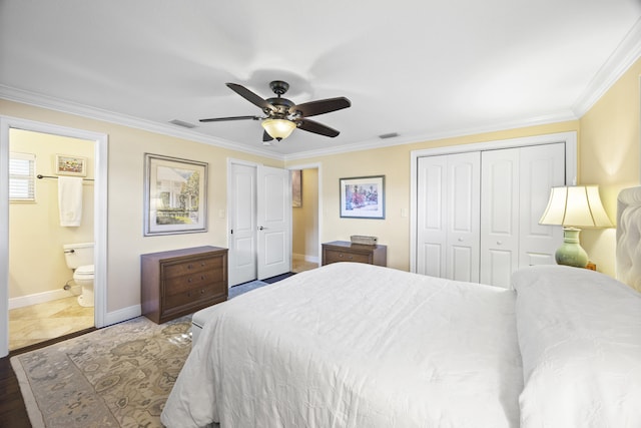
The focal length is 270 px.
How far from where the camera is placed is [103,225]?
2.90 m

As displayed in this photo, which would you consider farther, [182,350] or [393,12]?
[182,350]

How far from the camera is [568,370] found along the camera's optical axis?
755 millimetres

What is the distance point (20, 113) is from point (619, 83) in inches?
192

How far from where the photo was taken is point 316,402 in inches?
40.8

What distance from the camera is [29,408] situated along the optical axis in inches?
68.0

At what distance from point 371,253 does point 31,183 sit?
454 centimetres

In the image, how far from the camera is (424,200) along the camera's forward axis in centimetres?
376

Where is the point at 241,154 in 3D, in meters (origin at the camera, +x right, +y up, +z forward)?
(-1.27, 0.95, 4.33)

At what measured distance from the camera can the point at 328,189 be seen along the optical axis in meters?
4.68

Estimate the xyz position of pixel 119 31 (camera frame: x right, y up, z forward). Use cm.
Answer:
(-118, 107, 158)

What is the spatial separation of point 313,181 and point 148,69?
454cm

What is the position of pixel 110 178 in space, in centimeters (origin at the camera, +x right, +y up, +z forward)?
(-231, 39, 296)

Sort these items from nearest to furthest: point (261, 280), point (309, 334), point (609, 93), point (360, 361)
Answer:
point (360, 361), point (309, 334), point (609, 93), point (261, 280)

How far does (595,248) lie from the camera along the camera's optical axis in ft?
8.03

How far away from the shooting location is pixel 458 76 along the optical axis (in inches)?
82.7

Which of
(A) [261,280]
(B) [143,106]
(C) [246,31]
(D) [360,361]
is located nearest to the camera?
(D) [360,361]

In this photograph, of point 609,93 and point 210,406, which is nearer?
point 210,406

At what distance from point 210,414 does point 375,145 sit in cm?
371

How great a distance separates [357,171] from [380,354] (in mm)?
3518

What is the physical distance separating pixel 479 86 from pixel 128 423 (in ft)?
11.4

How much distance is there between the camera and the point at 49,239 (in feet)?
11.9
